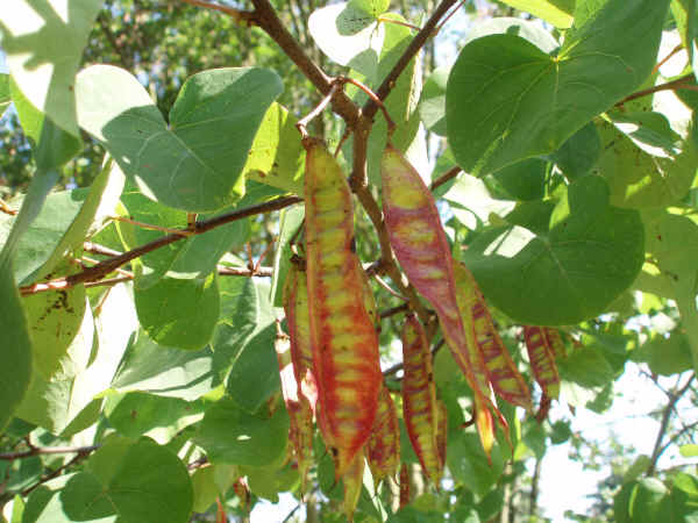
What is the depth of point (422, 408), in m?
0.235
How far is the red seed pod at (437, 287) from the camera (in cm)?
16.8
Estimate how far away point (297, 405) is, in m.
0.211
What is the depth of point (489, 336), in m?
0.236
